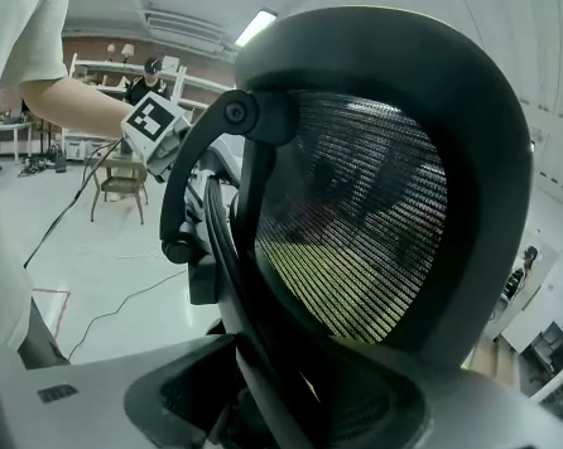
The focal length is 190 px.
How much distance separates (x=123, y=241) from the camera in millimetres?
1468

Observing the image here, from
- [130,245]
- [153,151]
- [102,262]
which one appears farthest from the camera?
[130,245]

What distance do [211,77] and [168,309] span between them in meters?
4.432

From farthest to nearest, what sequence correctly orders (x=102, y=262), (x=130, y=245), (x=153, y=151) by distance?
(x=130, y=245), (x=102, y=262), (x=153, y=151)

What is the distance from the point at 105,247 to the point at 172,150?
1.757 m

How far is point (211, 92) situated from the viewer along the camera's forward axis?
3566 mm

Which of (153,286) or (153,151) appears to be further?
(153,286)

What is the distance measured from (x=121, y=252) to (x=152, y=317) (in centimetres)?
74.4

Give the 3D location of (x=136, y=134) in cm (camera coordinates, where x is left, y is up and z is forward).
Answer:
(20.2, 13.3, 22.2)

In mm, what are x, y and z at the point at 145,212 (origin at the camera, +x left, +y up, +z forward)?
(1626, 174, 2014)

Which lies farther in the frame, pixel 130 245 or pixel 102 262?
pixel 130 245

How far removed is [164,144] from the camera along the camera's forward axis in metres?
0.249

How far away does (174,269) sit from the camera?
1443 millimetres

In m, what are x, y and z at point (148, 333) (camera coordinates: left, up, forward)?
(0.800, -0.640, 0.889)

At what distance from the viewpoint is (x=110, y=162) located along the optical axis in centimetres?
151.8

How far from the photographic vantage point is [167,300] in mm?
1150

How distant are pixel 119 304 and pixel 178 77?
3659mm

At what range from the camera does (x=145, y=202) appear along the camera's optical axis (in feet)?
7.181

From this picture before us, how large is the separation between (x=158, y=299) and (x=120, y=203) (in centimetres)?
165.3

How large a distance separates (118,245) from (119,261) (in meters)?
0.239

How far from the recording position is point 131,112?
216mm

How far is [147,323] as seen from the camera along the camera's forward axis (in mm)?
939
